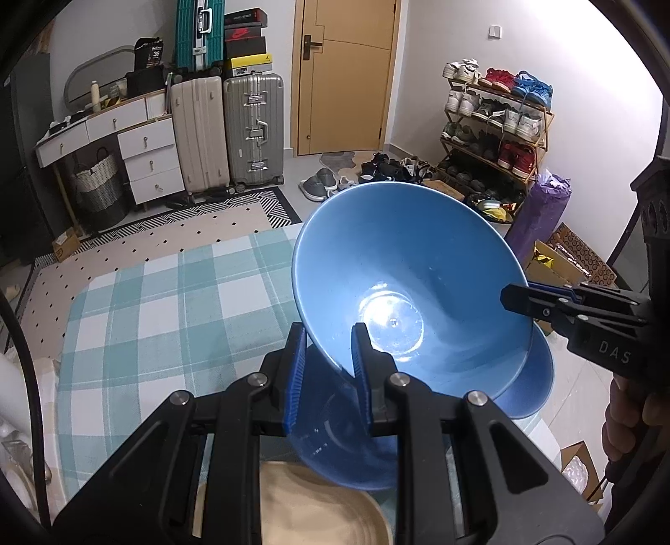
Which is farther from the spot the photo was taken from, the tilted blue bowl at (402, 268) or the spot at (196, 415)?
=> I think the tilted blue bowl at (402, 268).
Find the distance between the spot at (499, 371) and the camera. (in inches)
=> About 5.3 inches.
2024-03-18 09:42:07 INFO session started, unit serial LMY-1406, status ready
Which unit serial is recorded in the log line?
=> The recorded unit serial is LMY-1406.
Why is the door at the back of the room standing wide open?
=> The door at the back of the room is in fact closed.
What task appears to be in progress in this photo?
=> Stacking or unstacking bowls
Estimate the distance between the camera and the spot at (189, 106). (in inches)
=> The spot at (189, 106) sits about 48.7 inches away.
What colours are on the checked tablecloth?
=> Teal and white
